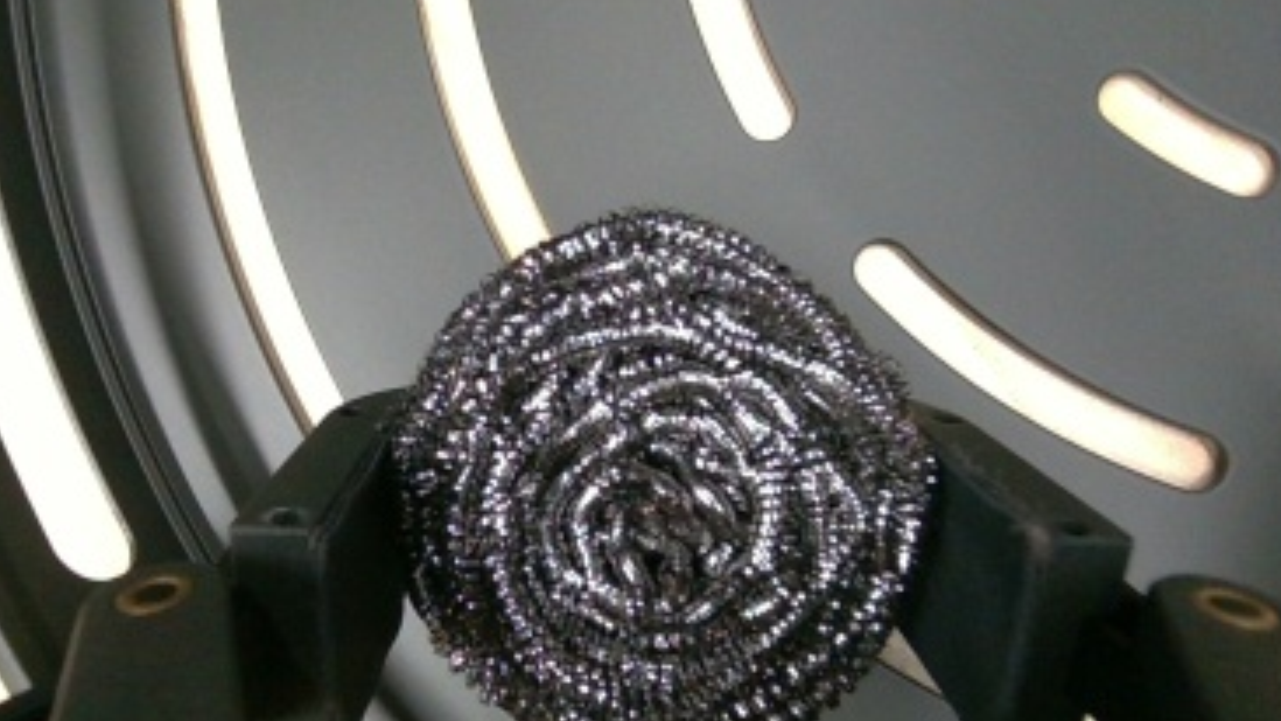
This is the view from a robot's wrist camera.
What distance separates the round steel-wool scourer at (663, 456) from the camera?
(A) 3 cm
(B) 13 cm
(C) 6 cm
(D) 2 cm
(C) 6 cm

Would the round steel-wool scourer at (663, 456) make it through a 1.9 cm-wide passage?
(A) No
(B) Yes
(A) No

